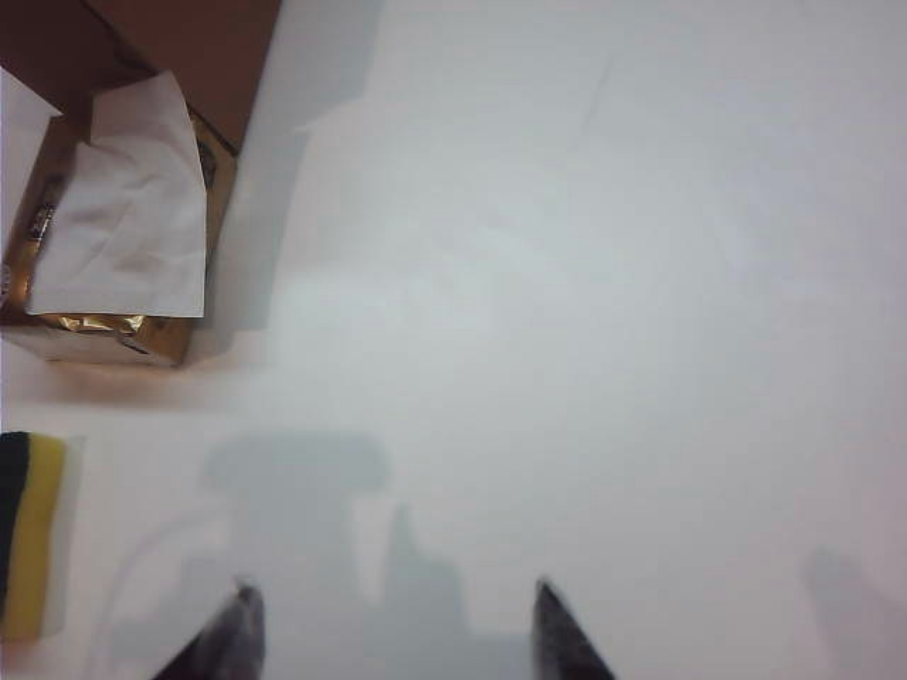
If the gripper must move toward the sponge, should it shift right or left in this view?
left
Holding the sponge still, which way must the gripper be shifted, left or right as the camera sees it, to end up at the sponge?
left
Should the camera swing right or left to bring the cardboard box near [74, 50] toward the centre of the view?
left
